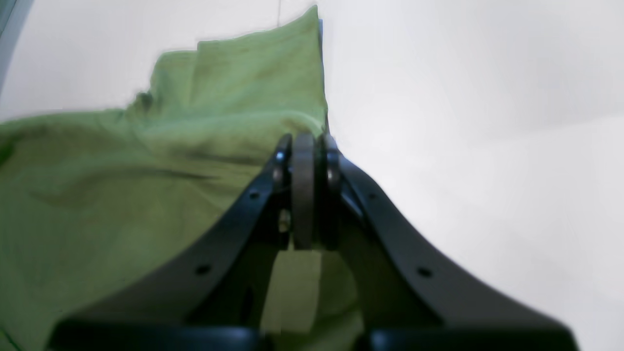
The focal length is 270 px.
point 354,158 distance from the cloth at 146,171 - 0.154 m
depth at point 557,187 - 0.151 m
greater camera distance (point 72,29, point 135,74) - point 72,29
